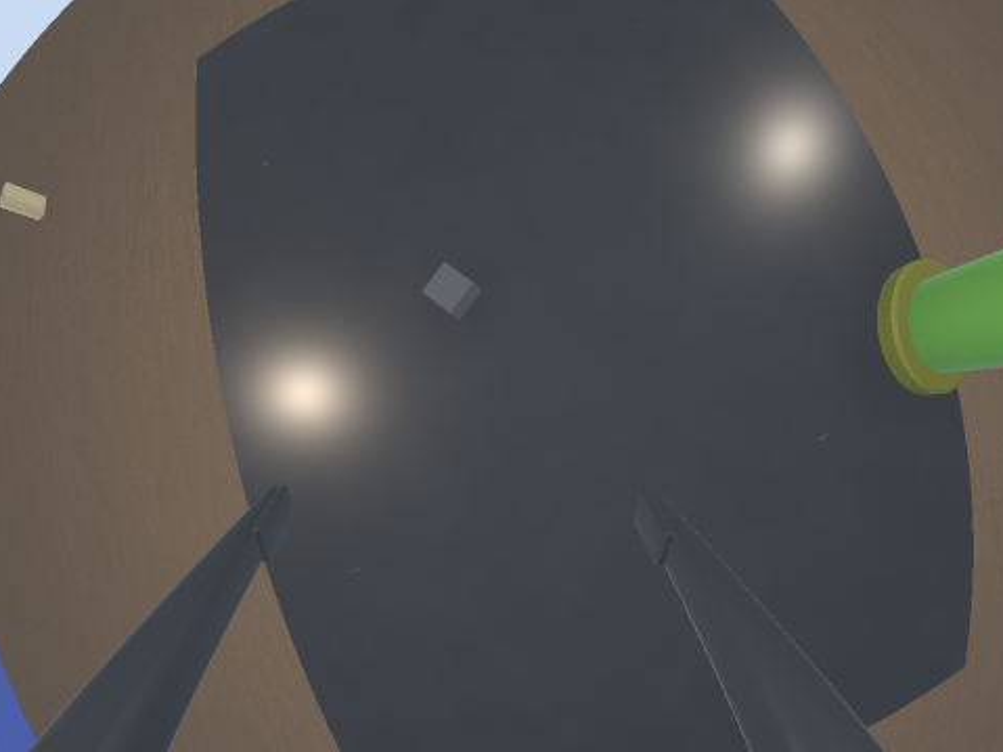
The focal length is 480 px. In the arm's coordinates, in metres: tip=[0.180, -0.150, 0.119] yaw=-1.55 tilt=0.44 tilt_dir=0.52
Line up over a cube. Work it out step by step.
Cube: pixel (451, 290)
Going straight down, the gripper lands at: (522, 452)
Error right in the image ≈ -0.039 m
Error up in the image ≈ 0.093 m
Image right, in the arm's axes = (cos(yaw), sin(yaw)) = (cos(-1.55), sin(-1.55)) = (0.021, -1.000)
Image up, in the arm's axes = (-sin(yaw), cos(yaw)) = (1.000, 0.021)
Move = error right * image right + error up * image up = -0.039 * (0.021, -1.000) + 0.093 * (1.000, 0.021) = (0.092, 0.041) m
Target = tip + move = (0.180, -0.150) + (0.092, 0.041) = (0.272, -0.109) m
Distance to move = sqrt(0.092^2 + 0.041^2) = 0.101 m
Lined up to begin with (within 0.02 m)? 0.101 >= 0.02, so no
